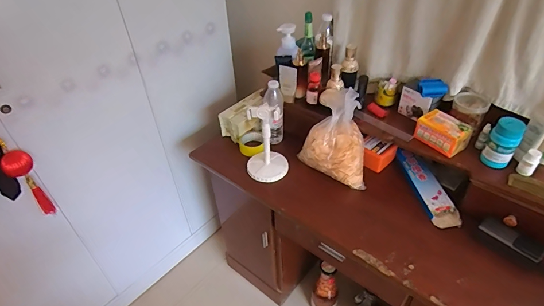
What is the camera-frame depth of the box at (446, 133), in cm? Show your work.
Opposite edges: (416, 120), (466, 146)
Actual size across the line of sight ≈ 14.5 cm
Size in the image = √((466 − 416)² + (146 − 120)²) = 56 px
Focal length ≈ 340 px
Depth = focal length × actual size ÷ size in the image = 340 × 14.5 ÷ 56 = 88.0 cm
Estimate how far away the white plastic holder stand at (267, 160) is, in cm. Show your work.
Opposite edges: (257, 106), (270, 183)
Actual size across the line of sight ≈ 22.0 cm
Size in the image = √((270 − 257)² + (183 − 106)²) = 78 px
Depth = focal length × actual size ÷ size in the image = 340 × 22.0 ÷ 78 = 95.9 cm
